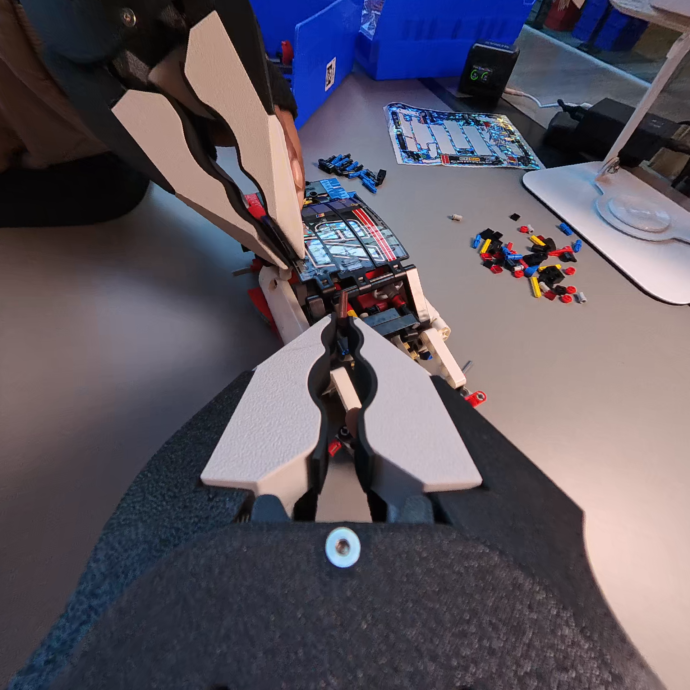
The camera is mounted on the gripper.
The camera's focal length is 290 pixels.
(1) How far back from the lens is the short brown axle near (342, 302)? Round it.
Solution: 16 centimetres
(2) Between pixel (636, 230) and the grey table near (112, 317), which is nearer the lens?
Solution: the grey table near (112, 317)
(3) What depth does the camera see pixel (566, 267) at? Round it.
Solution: 29 centimetres
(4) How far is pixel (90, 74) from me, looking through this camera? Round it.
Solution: 13 centimetres
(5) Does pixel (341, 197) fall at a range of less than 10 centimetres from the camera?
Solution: no
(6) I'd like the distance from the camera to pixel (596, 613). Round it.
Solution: 5 centimetres
